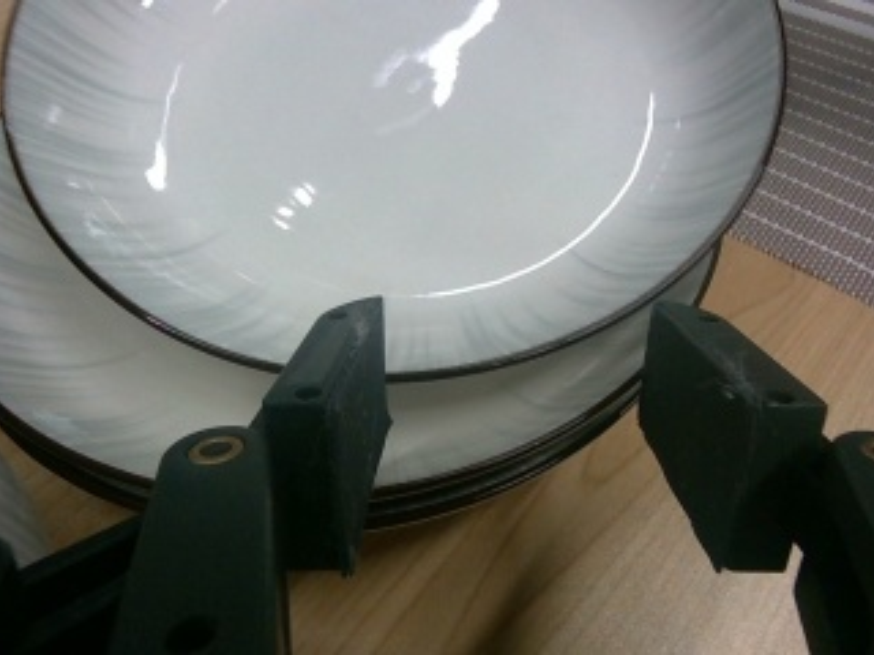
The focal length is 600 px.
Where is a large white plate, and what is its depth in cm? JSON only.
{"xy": [479, 159], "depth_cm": 16.7}
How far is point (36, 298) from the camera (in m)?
0.131
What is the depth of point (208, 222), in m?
0.160
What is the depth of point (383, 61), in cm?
17.6
